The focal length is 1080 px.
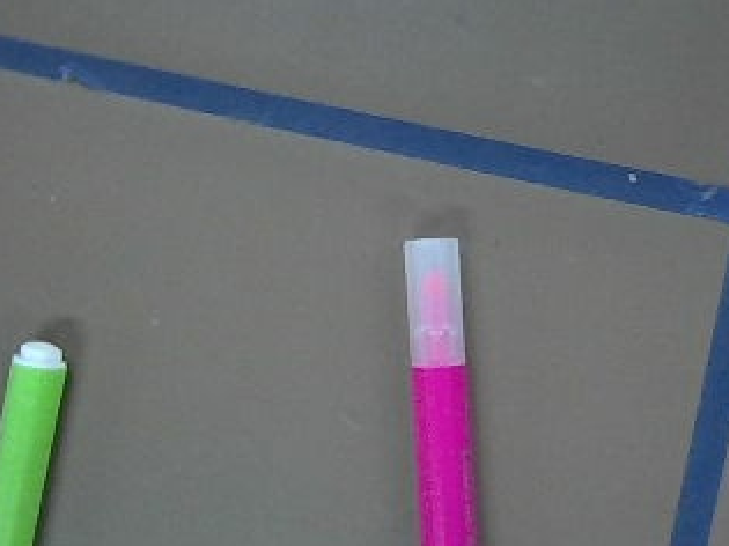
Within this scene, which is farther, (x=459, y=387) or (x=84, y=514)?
(x=84, y=514)

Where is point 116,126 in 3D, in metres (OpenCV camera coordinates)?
(-0.074, -0.044, 0.320)

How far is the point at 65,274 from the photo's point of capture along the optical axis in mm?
322

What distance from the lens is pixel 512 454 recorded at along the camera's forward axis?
0.993ft

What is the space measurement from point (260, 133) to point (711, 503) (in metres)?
0.163

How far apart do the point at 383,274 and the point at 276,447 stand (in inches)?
2.30

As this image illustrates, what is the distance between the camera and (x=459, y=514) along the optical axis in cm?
29.5

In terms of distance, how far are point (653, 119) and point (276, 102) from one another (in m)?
0.108

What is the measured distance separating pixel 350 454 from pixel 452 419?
34 millimetres

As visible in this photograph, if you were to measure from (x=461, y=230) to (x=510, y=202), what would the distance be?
0.052ft

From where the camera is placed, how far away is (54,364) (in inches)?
12.32

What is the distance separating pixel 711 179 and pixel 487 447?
97 mm

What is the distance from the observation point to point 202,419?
1.036 feet

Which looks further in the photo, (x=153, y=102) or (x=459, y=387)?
(x=153, y=102)

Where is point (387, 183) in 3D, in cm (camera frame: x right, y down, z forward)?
(0.7, -2.6, 30.8)

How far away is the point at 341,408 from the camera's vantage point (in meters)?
0.310

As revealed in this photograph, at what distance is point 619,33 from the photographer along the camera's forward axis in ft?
0.981

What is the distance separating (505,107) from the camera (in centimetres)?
30.4

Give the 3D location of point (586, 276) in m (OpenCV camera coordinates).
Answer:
(0.062, 0.001, 0.300)

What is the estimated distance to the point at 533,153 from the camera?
0.992 feet
